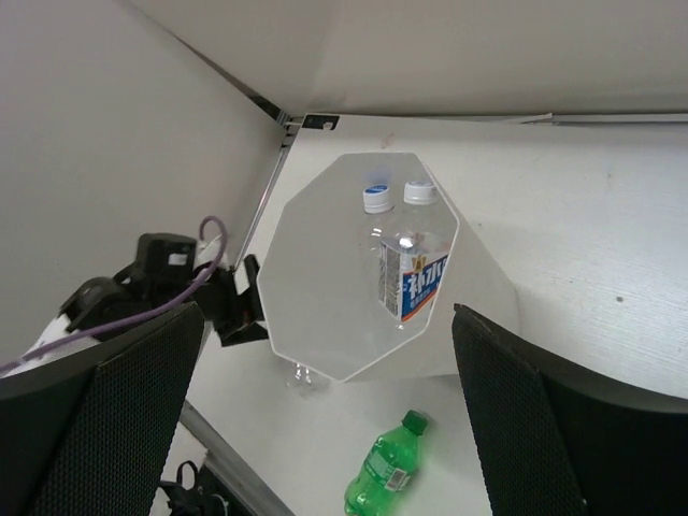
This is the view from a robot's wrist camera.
the point at (493, 30) depth from viewpoint:
49.4 centimeters.
the point at (3, 180) depth (from camera):
67.4 centimeters.
point-to-point distance the point at (493, 30)–the point at (3, 180):
76.4 centimeters.
the point at (507, 87) to the point at (518, 252) dist:
23.6 centimeters.
viewer distance to the point at (507, 87):
59.6 centimeters.
depth to the point at (109, 117):
76.0 centimeters.
the point at (297, 272) depth:
45.7 centimeters.
camera proximity the point at (599, 23) vs the point at (518, 252):
The point at (599, 23).
